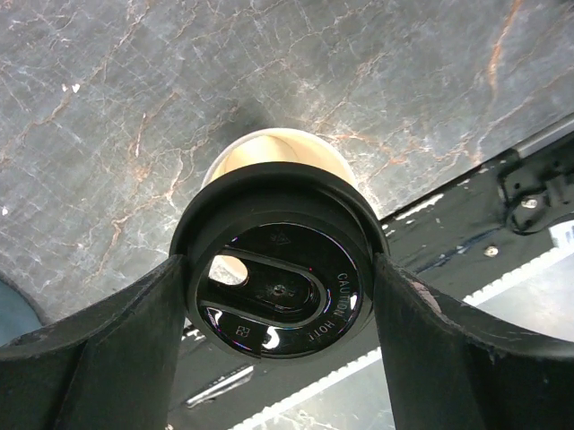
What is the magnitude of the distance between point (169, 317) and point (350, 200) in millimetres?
73

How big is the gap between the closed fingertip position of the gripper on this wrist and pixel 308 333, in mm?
30

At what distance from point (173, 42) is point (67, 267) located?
0.644ft

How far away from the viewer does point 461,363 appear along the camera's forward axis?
0.075m

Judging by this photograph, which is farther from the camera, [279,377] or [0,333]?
[279,377]

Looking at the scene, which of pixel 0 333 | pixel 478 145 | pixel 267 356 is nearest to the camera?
pixel 267 356

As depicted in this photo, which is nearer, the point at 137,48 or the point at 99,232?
the point at 137,48

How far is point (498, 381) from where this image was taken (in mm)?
62

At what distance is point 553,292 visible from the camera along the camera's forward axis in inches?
15.62

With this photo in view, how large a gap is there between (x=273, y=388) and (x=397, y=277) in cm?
30.1

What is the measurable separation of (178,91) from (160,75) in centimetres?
1.6

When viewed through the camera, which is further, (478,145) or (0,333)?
(478,145)

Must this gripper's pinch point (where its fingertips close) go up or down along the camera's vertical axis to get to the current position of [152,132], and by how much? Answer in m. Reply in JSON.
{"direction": "up", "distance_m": 0.082}

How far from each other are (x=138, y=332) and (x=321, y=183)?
0.249 feet

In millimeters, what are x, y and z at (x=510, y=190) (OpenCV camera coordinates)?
(200, -22, 346)

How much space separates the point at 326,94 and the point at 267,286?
202 mm

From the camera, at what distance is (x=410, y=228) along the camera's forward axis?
13.80 inches

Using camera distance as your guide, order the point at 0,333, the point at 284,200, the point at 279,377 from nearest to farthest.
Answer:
1. the point at 284,200
2. the point at 0,333
3. the point at 279,377

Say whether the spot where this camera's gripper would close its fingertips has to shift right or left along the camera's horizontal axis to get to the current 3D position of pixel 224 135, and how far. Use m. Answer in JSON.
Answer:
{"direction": "left", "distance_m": 0.046}

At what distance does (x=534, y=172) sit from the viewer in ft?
1.125

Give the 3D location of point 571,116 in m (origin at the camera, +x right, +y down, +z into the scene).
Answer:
(0.252, -0.088, 0.342)

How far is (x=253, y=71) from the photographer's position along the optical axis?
0.290m

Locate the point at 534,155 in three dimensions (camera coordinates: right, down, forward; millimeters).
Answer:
(218, -53, 341)

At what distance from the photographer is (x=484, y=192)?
35.0 centimetres

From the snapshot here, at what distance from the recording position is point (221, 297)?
5.62 inches

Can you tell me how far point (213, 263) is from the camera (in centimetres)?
14.6

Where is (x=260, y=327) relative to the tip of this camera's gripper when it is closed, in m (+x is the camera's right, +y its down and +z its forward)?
(-0.008, 0.025, 0.001)
